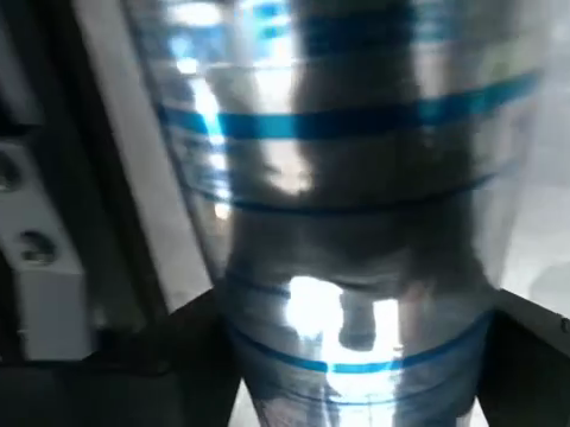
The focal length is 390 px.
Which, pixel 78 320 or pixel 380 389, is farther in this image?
pixel 78 320

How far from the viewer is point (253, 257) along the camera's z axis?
6.1 centimetres

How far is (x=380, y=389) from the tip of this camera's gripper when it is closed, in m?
0.044

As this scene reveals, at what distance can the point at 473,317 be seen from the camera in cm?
6.7

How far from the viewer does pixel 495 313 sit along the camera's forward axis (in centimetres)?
7.6

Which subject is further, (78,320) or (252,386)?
(78,320)

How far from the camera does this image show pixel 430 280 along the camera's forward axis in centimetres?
5.9

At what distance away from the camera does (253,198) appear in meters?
0.056

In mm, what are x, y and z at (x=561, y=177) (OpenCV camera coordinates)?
(65, -9, 85)

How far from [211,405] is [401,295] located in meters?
0.044

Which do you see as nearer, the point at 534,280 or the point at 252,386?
the point at 252,386

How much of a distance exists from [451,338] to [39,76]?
0.312 ft

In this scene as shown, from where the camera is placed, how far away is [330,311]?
0.060m

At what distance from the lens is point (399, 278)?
58mm

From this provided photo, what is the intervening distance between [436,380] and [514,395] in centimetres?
1.8

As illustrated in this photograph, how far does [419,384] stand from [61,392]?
0.183 ft

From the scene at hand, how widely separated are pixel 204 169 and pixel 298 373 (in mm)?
39

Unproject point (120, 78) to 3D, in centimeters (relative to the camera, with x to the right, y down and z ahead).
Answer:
(-3.9, -3.2, 9.4)

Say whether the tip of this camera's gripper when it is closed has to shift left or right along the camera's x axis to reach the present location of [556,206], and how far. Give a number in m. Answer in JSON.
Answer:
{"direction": "right", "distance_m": 0.049}

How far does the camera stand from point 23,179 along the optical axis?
84 mm

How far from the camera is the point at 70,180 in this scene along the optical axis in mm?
91

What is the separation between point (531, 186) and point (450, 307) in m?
0.046

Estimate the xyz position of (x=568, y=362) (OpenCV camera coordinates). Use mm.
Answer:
(45, 24, 57)

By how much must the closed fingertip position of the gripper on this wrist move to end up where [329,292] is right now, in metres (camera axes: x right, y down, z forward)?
(-0.011, -0.008, -0.050)
